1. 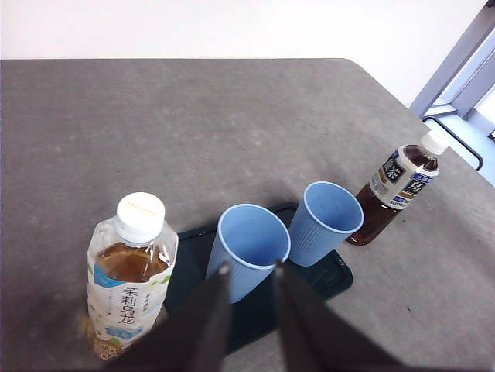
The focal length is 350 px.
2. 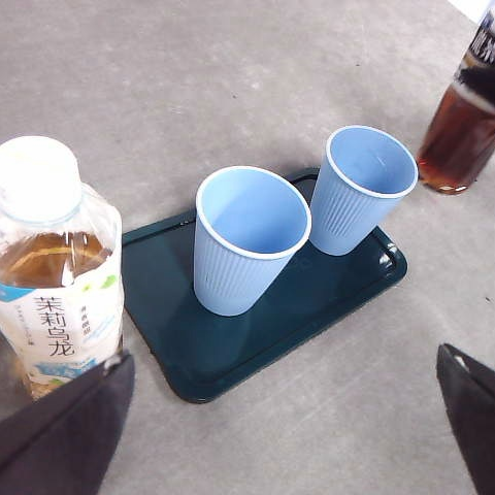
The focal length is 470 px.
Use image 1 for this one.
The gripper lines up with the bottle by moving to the right.
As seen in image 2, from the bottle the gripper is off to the right.
